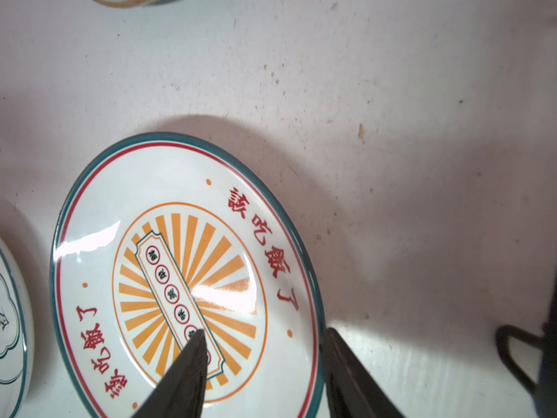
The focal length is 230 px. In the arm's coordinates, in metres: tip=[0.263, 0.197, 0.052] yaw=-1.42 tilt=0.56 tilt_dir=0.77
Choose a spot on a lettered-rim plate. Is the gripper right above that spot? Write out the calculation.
Lettered-rim plate: at (157, 138)
Where the gripper would land: (295, 307)
Offset right in the picture ≈ -0.081 m
Offset up in the picture ≈ 0.089 m
Picture right, in the arm's axes = (cos(yaw), sin(yaw)) = (cos(-1.42), sin(-1.42)) = (0.150, -0.989)
Picture up, in the arm's axes = (-sin(yaw), cos(yaw)) = (0.989, 0.150)
Move = offset right × picture right + offset up × picture up = -0.081 × (0.150, -0.989) + 0.089 × (0.989, 0.150) = (0.076, 0.093) m
Goal = tip + move = (0.263, 0.197) + (0.076, 0.093) = (0.339, 0.290) m
Distance to move = √(0.076² + 0.093²) = 0.120 m
Lined up (within 0.02 m)? 0.120 ≥ 0.02, so no
